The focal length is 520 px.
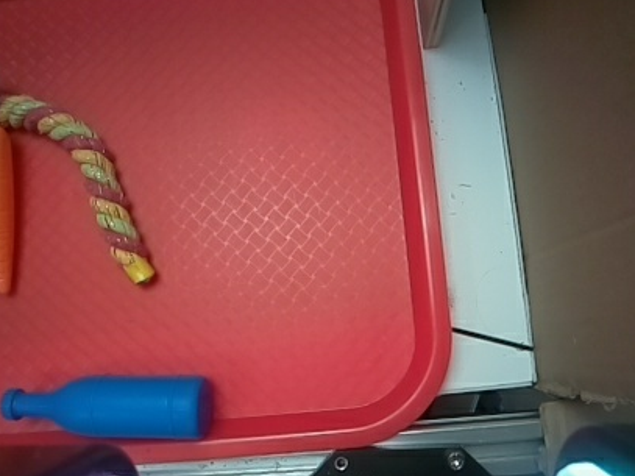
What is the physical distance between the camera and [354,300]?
0.281 m

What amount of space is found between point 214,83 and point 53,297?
15.3cm

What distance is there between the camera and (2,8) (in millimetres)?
322

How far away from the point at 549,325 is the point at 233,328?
0.541 ft

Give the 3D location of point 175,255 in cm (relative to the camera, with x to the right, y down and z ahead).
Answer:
(-7.9, 0.9, 28.9)

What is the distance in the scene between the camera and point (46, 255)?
29.2cm

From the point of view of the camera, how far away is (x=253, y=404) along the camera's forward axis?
0.273 m

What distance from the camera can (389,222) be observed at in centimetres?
28.8

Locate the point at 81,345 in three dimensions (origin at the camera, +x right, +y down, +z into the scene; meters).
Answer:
(-0.132, 0.059, 0.282)

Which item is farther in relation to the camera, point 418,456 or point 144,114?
point 144,114

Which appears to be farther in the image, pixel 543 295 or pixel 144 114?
pixel 144 114

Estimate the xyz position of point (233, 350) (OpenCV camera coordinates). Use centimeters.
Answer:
(-4.6, 6.1, 27.8)

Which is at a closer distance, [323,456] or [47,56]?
[323,456]

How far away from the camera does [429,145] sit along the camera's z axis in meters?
0.289

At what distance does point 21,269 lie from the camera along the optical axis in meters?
0.291

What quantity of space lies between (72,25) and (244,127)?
126 millimetres

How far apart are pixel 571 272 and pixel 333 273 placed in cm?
12.1

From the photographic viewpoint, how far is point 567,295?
22.4cm

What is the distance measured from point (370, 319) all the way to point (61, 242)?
0.180 m

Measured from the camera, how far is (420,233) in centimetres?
28.1

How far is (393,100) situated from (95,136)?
0.561 feet
